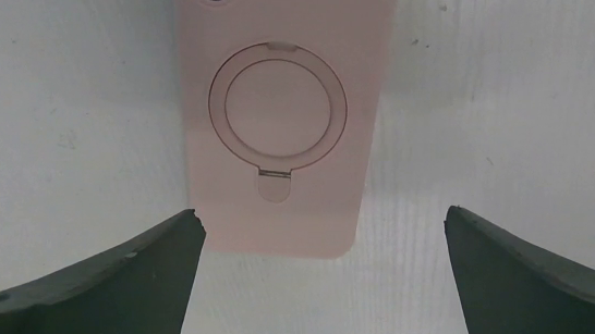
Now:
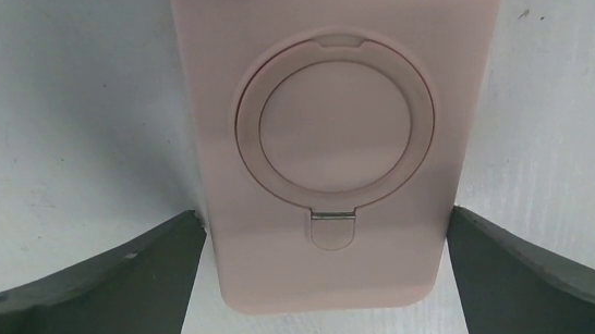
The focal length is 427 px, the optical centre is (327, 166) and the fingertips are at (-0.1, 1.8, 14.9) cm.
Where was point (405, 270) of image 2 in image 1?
[330, 226]
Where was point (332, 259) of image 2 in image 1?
[275, 208]
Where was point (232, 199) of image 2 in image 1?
[204, 151]
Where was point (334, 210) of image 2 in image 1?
[275, 169]
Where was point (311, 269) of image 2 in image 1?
[258, 214]
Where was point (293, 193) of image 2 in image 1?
[246, 152]
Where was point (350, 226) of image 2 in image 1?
[287, 184]
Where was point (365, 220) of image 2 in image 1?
[298, 180]
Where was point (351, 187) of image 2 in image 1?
[288, 153]
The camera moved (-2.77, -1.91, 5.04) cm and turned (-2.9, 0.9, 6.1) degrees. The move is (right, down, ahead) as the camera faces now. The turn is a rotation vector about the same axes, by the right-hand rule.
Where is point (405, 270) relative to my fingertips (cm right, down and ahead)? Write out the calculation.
In image 1: (330, 226)
Lens distortion: small
With the camera's turn undone = (330, 226) rotated by (2.9, -0.9, -6.1) degrees = (328, 204)
Parallax in x = 328 - 405 = -77 px
Pixels from centre = 328 - 327 = 1 px
Depth = (focal length × move right - pixels from centre × move ahead) / parallax = (427 × (-2.77) - 1 × 5.04) / (-77) = (-1182.79 - 5.04) / (-77) = -1187.83 / (-77) = 15.4 cm
Right of the camera = (x - centre x) × depth / focal length = (405 - 327) × 15.4 / 427 = 2.8 cm
Down from the camera = (y - centre y) × depth / focal length = (270 - 166) × 15.4 / 427 = 3.8 cm
Offset = (right, down, depth) - fingertips = (2.8, 3.8, 15.4) - (-0.1, 1.8, 14.9) = (2.9, 2.0, 0.5) cm
Would closing now pinch that exact spot? maybe
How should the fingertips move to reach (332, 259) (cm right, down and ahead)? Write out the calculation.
In image 1: (275, 208)
Lens distortion: small
With the camera's turn undone = (275, 208) rotated by (2.9, -0.9, -6.1) degrees = (272, 192)
Parallax in y = 192 - 259 = -67 px
Pixels from centre = 192 - 166 = 26 px
Depth = (focal length × move down - pixels from centre × move ahead) / parallax = (427 × (-1.91) - 26 × 5.04) / (-67) = (-815.57 - 131.04) / (-67) = -946.61 / (-67) = 14.1 cm
Right of the camera = (x - centre x) × depth / focal length = (332 - 327) × 14.1 / 427 = 0.2 cm
Down from the camera = (y - centre y) × depth / focal length = (259 - 166) × 14.1 / 427 = 3.1 cm
Offset = (right, down, depth) - fingertips = (0.2, 3.1, 14.1) - (-0.1, 1.8, 14.9) = (0.3, 1.3, -0.8) cm
Would closing now pinch that exact spot? yes
